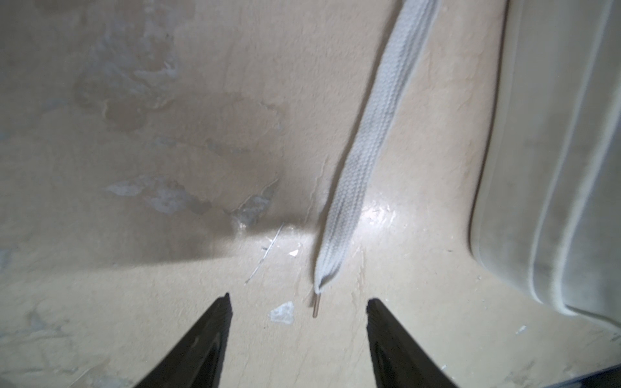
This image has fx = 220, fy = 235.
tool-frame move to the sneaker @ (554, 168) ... right 0.11 m, up 0.05 m and forward 0.03 m
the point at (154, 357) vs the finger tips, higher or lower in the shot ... lower
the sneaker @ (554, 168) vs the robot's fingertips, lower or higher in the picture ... higher
